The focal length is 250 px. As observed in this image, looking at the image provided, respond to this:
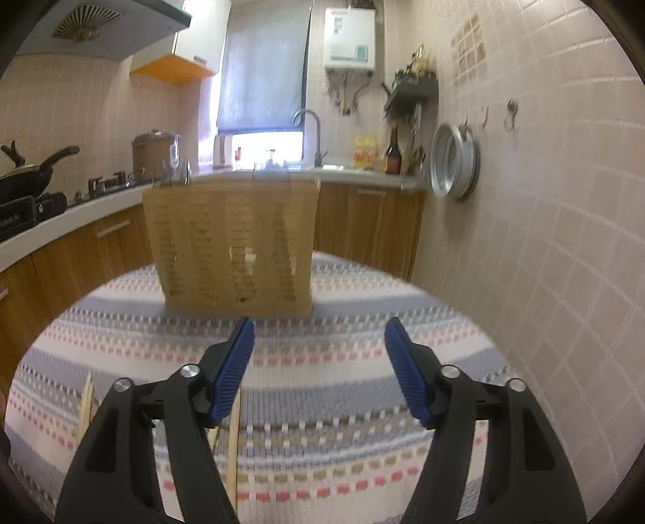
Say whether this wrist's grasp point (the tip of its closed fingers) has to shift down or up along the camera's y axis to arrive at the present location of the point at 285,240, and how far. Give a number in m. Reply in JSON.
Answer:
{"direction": "up", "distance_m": 0.057}

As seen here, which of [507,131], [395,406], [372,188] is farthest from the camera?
[372,188]

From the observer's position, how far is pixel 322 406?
0.176m

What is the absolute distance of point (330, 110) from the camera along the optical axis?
4.906 ft

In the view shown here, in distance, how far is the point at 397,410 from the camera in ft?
0.564

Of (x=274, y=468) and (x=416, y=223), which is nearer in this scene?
(x=274, y=468)

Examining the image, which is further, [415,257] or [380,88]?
[380,88]

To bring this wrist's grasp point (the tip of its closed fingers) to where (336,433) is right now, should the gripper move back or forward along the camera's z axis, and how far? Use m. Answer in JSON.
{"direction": "forward", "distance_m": 0.024}

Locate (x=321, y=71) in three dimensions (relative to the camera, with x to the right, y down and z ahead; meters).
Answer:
(-0.007, -1.343, 1.372)

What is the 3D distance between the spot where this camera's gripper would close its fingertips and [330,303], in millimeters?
179

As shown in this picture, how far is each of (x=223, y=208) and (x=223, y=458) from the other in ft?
0.680

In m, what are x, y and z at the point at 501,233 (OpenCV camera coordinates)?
(0.428, -0.070, 0.481)

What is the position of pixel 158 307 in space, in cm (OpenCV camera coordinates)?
(-20.8, 5.7, 26.2)

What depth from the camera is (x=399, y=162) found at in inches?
43.94

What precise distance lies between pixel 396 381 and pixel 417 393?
0.486 feet

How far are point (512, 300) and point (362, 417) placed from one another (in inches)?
17.87

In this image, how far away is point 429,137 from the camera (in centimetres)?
96.6

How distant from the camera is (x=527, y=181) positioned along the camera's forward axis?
1.193ft

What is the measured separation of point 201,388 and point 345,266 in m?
0.347

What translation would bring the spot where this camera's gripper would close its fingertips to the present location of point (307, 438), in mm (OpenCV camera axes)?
(-12, 92, 19)

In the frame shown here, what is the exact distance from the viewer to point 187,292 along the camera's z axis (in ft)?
0.831

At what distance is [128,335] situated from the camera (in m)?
0.209

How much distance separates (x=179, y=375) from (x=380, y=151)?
66.41 inches

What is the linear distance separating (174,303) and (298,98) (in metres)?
1.709

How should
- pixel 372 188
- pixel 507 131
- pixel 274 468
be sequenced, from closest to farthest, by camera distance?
pixel 274 468 → pixel 507 131 → pixel 372 188

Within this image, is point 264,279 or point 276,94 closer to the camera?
point 264,279

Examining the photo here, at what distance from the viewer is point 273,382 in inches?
7.64
